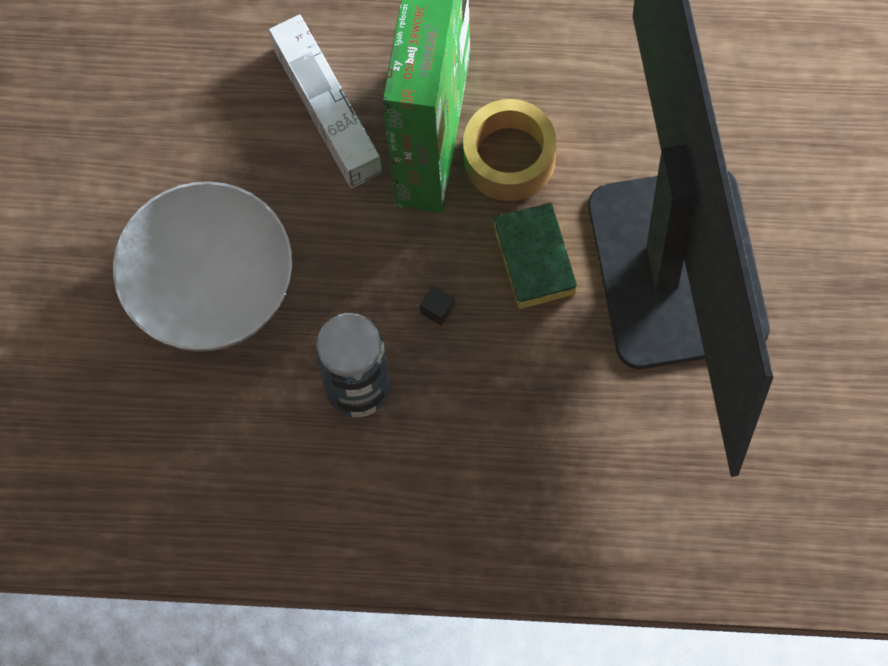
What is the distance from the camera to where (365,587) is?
241.4 centimetres

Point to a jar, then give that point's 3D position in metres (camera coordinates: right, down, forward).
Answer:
(353, 365), at (-0.093, 0.033, 2.335)

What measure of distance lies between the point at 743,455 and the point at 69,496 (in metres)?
0.728

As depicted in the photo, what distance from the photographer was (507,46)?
2618mm

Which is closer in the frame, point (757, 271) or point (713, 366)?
point (713, 366)

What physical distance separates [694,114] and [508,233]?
37.6cm

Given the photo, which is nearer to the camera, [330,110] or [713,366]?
[713,366]

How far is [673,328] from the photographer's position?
249.0cm

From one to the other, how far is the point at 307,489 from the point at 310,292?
0.741ft

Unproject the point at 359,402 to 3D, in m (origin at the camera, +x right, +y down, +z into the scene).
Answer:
(-0.090, 0.074, 2.420)

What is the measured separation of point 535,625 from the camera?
304.3cm

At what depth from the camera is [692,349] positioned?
248.1cm

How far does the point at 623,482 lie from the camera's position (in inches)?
96.23

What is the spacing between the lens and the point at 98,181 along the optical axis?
257.6 cm

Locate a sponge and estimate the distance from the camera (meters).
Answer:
[535, 255], 2.503 meters

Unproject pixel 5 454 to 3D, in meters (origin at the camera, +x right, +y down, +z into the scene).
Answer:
(-0.477, 0.132, 2.473)

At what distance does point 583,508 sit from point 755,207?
1.308ft

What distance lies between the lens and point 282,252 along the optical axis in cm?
249.9

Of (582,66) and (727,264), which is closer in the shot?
(727,264)
